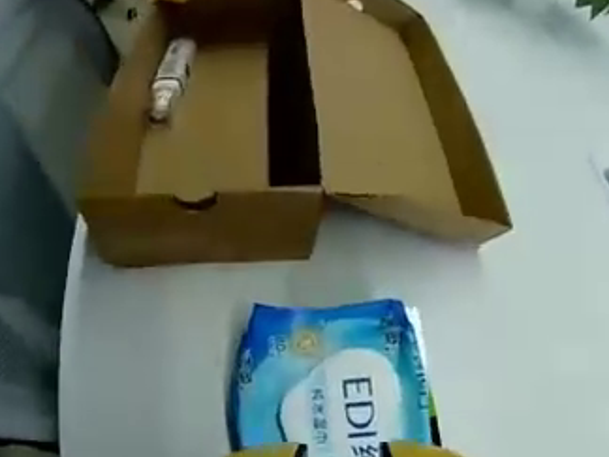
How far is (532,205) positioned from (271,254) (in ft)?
0.871

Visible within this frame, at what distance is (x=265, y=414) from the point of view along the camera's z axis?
0.217 metres

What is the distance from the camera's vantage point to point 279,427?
21.3 centimetres

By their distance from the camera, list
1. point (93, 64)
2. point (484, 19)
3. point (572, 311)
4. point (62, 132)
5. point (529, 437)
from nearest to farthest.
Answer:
1. point (529, 437)
2. point (572, 311)
3. point (62, 132)
4. point (93, 64)
5. point (484, 19)

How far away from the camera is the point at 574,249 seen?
1.089 ft

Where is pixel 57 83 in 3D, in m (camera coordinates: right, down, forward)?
(-0.268, -0.162, 0.348)

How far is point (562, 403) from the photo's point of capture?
0.253 meters

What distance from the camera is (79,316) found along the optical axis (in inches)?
10.61

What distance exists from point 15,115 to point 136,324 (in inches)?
9.38

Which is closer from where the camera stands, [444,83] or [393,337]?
[393,337]

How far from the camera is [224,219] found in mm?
247

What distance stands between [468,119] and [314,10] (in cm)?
18.3

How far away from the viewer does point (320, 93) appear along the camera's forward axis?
0.914ft

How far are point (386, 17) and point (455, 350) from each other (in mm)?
381

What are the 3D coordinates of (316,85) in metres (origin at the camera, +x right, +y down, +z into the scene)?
(0.008, -0.107, 0.282)

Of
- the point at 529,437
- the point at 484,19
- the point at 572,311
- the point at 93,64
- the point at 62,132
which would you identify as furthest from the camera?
the point at 484,19

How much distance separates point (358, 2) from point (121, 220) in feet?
1.160

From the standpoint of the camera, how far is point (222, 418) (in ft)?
0.791

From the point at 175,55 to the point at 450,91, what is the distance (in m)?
0.287

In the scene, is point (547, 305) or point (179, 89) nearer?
point (547, 305)

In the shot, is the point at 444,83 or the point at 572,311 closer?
the point at 572,311

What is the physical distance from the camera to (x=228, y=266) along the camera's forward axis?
0.981 feet

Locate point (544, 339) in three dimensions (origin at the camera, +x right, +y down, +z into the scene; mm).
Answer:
(203, 91, 282)
